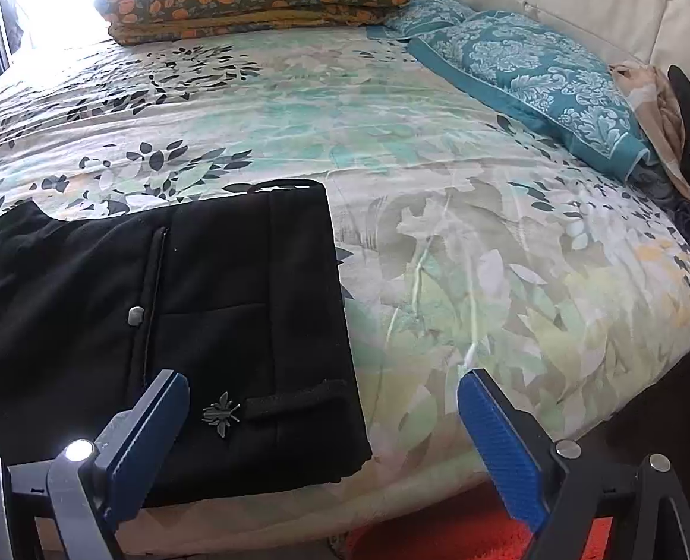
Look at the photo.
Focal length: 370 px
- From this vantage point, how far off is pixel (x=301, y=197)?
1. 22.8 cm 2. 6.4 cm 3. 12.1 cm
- 1
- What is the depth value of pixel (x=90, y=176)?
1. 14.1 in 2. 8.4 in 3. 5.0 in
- 1
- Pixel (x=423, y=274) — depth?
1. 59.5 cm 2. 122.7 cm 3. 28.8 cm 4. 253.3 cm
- 3
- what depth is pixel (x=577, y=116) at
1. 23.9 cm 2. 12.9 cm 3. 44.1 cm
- 3
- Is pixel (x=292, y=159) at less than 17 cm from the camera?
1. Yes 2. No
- 2
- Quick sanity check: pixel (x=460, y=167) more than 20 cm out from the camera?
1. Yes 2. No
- 1
